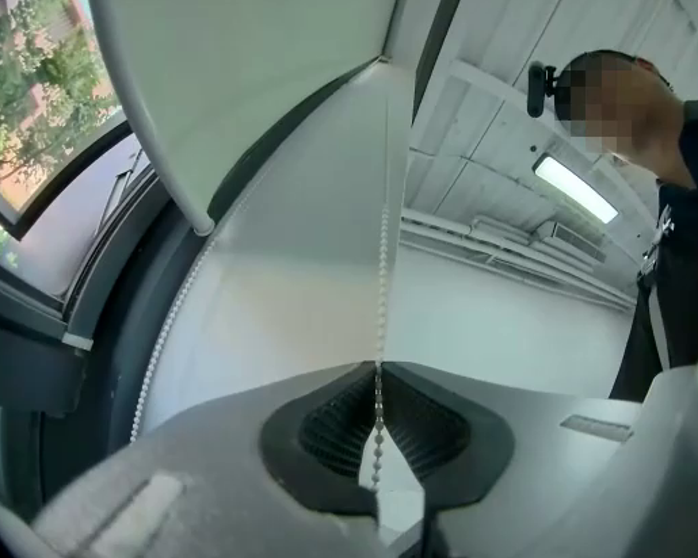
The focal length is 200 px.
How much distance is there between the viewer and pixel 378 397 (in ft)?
0.32

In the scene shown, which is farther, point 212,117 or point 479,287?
point 479,287

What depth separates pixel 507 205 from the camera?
1.59 meters

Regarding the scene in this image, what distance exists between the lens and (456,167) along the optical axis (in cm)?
146.7

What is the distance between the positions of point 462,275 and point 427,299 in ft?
1.83

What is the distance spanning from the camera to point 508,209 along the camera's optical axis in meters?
1.63

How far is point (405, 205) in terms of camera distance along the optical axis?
200.0 cm

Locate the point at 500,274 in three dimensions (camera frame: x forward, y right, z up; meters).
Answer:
(2.059, 1.799, 0.034)

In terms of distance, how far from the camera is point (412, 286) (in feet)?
6.20

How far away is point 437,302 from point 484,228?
0.86 m

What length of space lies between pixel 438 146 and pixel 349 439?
6.082 ft

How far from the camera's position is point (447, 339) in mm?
1698

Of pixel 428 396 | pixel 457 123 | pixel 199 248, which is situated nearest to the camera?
pixel 428 396

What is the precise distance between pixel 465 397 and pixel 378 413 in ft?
0.17

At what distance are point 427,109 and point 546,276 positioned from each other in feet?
8.27

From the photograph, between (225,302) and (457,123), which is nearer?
(225,302)

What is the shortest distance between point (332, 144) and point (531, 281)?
282.7 centimetres

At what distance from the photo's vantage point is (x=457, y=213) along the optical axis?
189.3cm

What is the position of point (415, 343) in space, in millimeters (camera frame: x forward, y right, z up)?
(1656, 556, -557)

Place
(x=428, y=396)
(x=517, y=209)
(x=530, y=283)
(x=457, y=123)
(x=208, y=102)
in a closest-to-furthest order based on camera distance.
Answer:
(x=428, y=396), (x=208, y=102), (x=457, y=123), (x=517, y=209), (x=530, y=283)

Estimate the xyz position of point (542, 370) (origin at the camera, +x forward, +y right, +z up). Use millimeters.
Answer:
(1586, 2075, -1058)

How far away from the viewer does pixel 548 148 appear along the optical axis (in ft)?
3.25

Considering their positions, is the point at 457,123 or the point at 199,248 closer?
the point at 199,248
